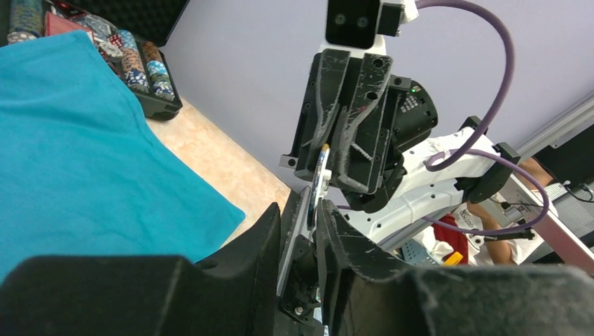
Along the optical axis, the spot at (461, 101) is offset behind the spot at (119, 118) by 160 mm.
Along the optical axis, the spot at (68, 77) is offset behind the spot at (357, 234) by 355 mm.
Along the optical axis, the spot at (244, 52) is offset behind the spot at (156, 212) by 248 mm.
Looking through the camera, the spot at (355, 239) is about 97 mm away.
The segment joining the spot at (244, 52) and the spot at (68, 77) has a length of 365 mm.
